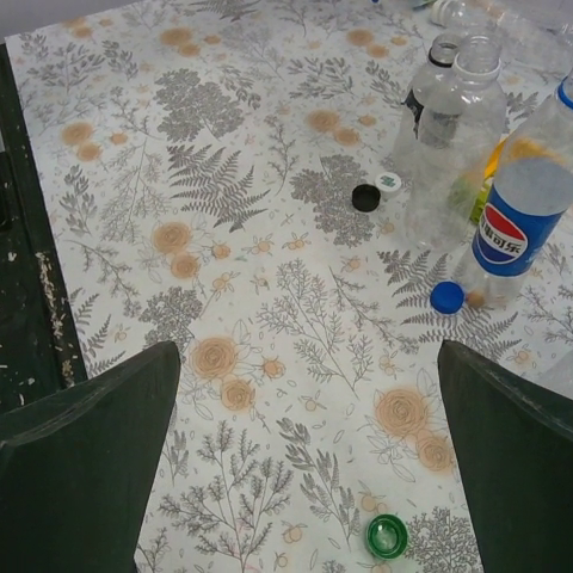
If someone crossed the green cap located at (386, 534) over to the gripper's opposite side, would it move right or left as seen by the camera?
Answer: Left.
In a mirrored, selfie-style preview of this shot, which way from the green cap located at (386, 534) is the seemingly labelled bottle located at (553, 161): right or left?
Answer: Left.
